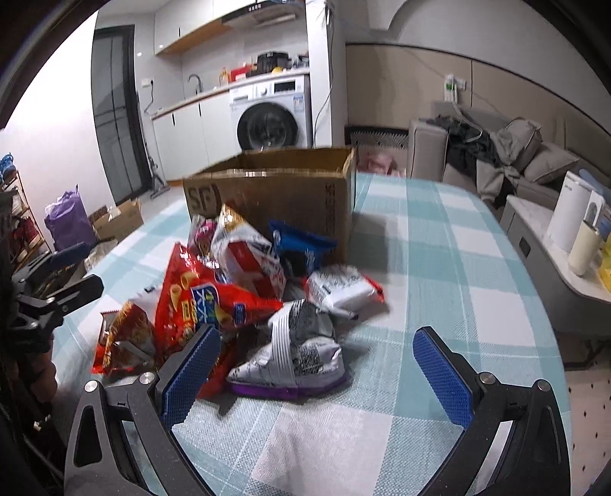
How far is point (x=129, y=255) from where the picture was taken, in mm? 369 millimeters from the camera.
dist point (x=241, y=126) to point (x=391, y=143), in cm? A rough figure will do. Roughly 145 centimeters.
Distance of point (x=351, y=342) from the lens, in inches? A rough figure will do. That's 9 inches.
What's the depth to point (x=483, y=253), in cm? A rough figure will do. Estimated at 32 centimeters.
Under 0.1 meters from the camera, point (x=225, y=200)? no
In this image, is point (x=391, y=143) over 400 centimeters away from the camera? no
